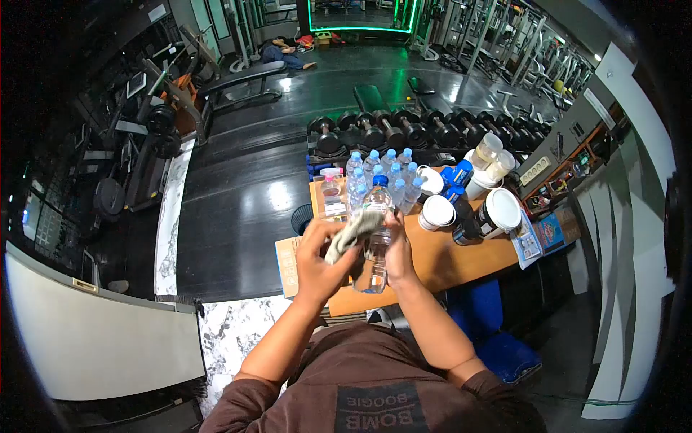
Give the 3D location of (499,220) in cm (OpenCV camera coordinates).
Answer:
(64.2, -3.1, 75.2)

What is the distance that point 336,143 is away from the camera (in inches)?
37.70

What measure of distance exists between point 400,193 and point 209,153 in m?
2.193

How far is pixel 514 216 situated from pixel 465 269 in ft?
1.061

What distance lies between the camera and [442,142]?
103.6 centimetres

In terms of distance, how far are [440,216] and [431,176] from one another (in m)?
0.186

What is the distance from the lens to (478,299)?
1.046m

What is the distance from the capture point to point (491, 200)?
778 mm

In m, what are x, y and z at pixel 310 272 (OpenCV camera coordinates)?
(-0.049, 0.066, 0.319)

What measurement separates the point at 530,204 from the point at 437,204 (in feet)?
2.454

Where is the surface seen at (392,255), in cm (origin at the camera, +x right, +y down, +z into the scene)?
(8.2, 4.8, 36.7)

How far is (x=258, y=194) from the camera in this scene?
183.8 cm

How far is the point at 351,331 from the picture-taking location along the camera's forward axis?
19.56 inches

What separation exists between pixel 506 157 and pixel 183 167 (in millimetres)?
2852

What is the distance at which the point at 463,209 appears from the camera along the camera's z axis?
3.515 ft

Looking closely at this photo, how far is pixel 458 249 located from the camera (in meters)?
0.883

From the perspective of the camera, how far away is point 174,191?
6.147 ft

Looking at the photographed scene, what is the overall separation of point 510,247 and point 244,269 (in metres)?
1.821
